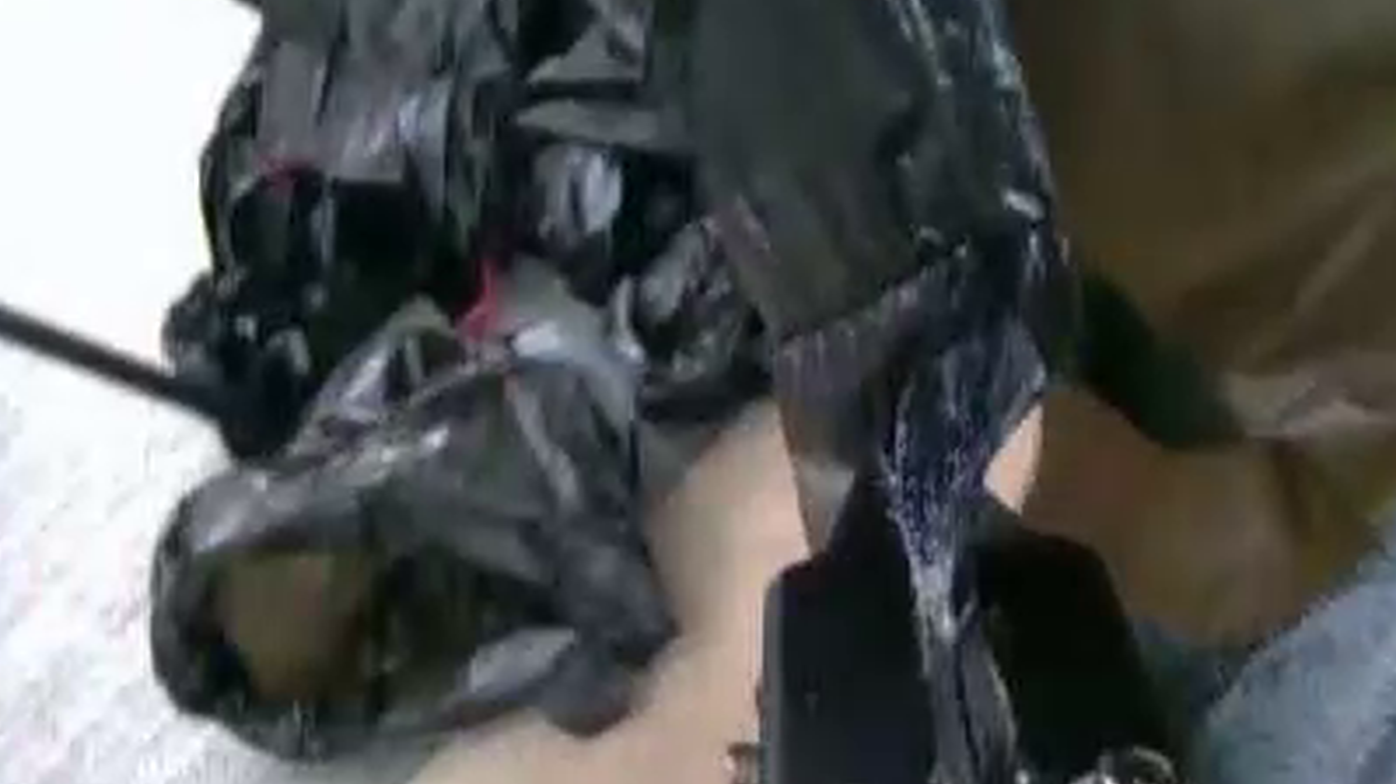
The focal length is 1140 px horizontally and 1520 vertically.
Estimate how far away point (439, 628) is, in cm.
77.9
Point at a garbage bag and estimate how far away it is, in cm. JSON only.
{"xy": [351, 607], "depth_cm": 83.9}
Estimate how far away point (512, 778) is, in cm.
74.4
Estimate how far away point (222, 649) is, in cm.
74.6
